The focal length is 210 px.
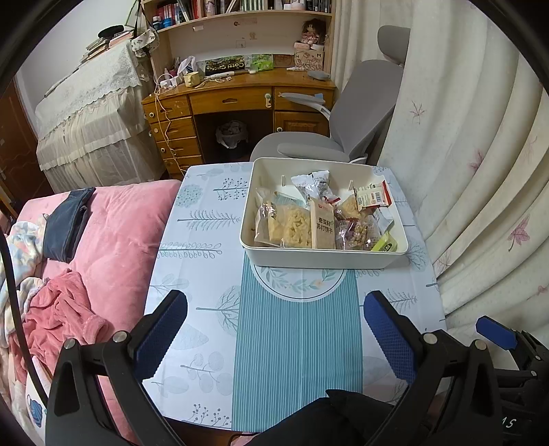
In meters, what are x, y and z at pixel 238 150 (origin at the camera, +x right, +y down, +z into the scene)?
(-0.291, -0.691, 1.664)

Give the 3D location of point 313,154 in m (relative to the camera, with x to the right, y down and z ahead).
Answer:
(0.125, -0.246, 0.624)

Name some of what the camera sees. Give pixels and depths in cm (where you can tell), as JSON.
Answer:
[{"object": "pink quilted bed", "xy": [116, 223], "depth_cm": 67.1}, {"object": "crinkled silver foil packet", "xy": [311, 186], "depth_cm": 47.2}, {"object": "leaf-print cream curtain", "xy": [463, 136]}, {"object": "red-and-white pack", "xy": [372, 195], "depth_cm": 45.7}, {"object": "lime green pouch", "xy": [386, 245], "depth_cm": 38.0}, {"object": "cream rectangular plastic bin", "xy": [326, 256], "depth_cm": 37.1}]

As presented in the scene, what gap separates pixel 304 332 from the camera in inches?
14.14

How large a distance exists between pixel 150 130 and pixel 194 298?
1.351 meters

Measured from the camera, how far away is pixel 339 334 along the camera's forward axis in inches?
13.91

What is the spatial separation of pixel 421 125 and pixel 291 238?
476mm

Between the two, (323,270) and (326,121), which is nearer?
(323,270)

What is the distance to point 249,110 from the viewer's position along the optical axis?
113.2 cm

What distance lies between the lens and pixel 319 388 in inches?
11.64

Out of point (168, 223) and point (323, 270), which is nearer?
point (323, 270)

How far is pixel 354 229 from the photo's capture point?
1.275 feet

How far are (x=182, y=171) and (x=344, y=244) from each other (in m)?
1.449

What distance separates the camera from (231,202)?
536 mm

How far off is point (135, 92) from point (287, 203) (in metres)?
1.432

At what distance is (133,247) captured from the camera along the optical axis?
61.5 cm

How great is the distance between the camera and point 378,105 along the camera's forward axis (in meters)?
0.566

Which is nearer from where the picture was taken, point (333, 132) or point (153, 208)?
point (153, 208)
